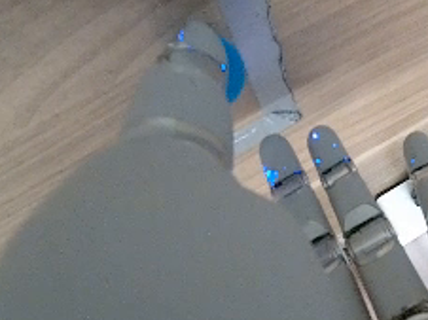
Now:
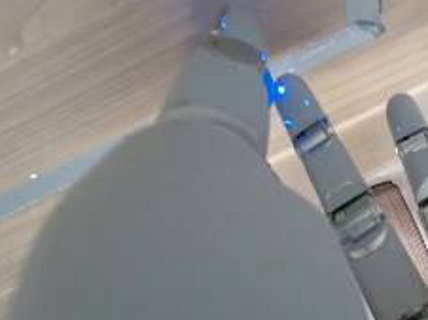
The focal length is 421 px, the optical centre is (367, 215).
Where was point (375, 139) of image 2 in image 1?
hidden
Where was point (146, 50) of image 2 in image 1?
[67, 157]
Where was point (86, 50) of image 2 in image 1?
[6, 164]
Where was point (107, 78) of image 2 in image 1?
[31, 185]
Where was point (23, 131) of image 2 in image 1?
out of view
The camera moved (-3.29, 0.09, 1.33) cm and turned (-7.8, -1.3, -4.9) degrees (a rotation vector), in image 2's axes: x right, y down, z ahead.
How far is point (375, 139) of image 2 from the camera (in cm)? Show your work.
In image 1: hidden, so can't triangulate
Estimated depth ≈ 36.2 cm
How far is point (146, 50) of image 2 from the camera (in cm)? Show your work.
In image 1: (67, 157)
Lens distortion: small, but non-square pixels can throw off triangulation
Estimated depth ≈ 15.4 cm
